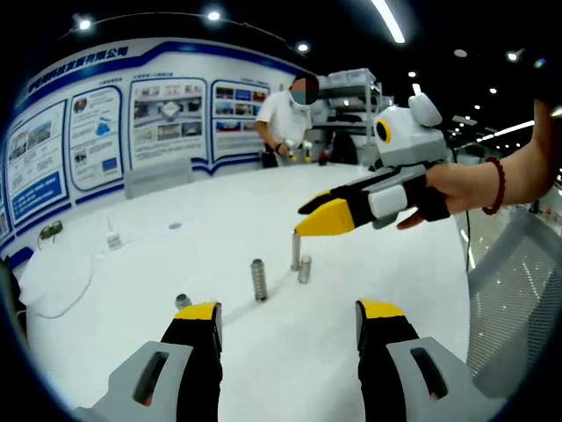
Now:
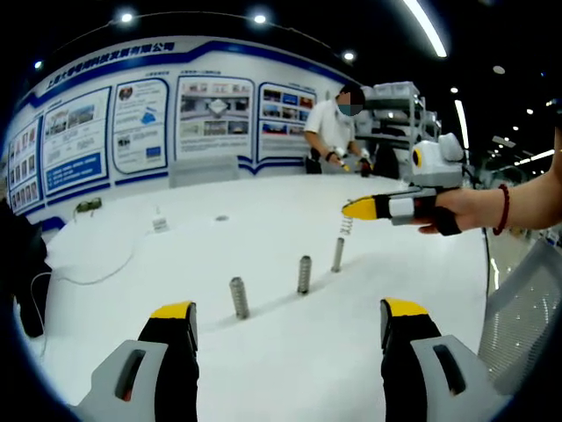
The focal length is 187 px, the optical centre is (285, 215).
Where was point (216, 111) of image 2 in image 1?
[169, 114]
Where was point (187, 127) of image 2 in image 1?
[141, 134]
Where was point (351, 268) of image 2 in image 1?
[313, 266]
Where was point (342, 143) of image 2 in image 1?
[298, 134]
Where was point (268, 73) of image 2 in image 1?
[220, 70]
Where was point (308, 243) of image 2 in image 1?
[266, 242]
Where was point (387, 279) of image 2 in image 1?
[354, 271]
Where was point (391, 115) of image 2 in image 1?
[346, 103]
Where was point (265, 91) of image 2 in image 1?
[218, 89]
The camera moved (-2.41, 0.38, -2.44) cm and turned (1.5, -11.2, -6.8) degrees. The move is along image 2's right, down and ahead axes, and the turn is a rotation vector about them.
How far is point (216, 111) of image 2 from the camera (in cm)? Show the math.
Match in image 1: (169, 114)
Lens distortion: too large to triangulate
Depth by eye ≈ 181.3 cm
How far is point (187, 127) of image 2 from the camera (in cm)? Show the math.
Match in image 1: (141, 134)
Lens distortion: too large to triangulate
Depth by eye ≈ 170.2 cm
